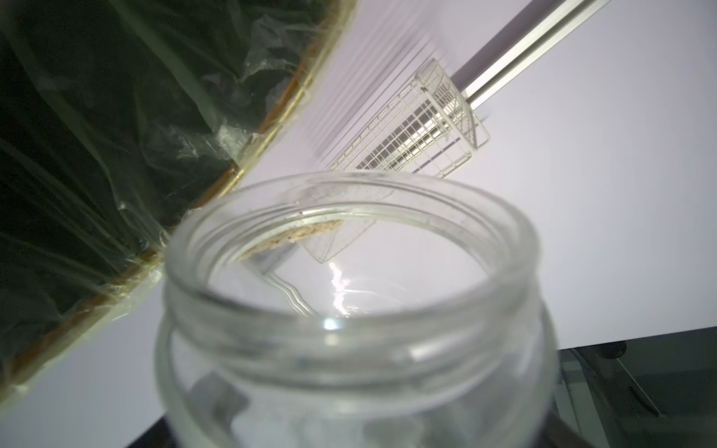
(1) Camera-wise, the spot at pixel (476,99) or the spot at pixel (158,221), which is closer?
Solution: the spot at pixel (158,221)
(2) How far is the spot at pixel (80,158) from where the picture was taken?
Solution: 0.124 m
(3) The spot at pixel (158,221) from the spot at pixel (476,99), distance?
Solution: 0.357 m
(4) For this image, is the camera closer to the spot at pixel (361,74) or not, when compared with the spot at pixel (505,118)?
Solution: no
(5) I want to know how far the spot at pixel (296,77) is from the camera.
Solution: 0.134 m
(6) distance camera the spot at pixel (57,152)
Solution: 0.121 m
